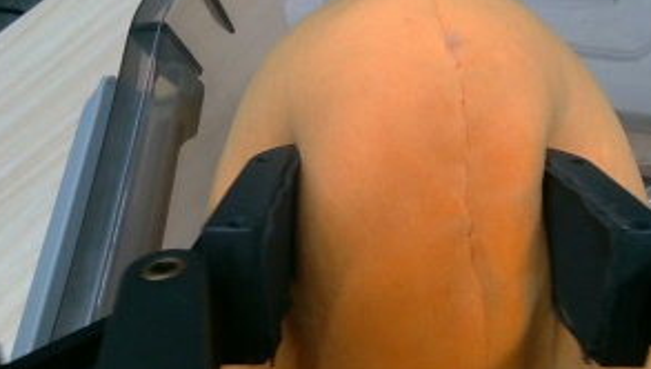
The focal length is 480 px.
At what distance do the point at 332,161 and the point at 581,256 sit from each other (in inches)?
1.84

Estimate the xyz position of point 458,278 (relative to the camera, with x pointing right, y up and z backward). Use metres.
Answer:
(0.024, -0.017, -0.086)

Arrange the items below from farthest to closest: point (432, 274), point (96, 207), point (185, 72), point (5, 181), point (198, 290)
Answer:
point (5, 181) > point (185, 72) > point (96, 207) > point (432, 274) > point (198, 290)

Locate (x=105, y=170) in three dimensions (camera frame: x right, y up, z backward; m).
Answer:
(-0.050, 0.004, -0.116)

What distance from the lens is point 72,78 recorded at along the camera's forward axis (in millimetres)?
296

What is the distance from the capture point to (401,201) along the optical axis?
88 mm

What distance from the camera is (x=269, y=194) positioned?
84 mm

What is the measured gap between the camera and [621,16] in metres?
0.25

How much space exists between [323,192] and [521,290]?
0.04 metres

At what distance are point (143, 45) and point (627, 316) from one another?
12.2 cm

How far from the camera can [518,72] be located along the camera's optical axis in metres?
0.09

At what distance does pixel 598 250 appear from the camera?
0.07 m

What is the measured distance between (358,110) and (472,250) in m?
0.03

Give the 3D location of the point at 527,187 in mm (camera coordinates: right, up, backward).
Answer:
(38, -1, -87)

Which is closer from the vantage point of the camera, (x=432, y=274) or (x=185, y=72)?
(x=432, y=274)

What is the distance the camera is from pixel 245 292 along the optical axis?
7.5 centimetres

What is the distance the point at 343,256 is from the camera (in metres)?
0.09

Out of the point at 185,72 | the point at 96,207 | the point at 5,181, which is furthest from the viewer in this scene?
the point at 5,181

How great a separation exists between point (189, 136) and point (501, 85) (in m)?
0.08

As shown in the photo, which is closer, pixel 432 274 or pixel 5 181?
pixel 432 274

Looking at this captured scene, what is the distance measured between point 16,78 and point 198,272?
0.974ft

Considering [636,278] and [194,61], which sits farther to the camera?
[194,61]

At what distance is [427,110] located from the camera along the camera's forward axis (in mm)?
89
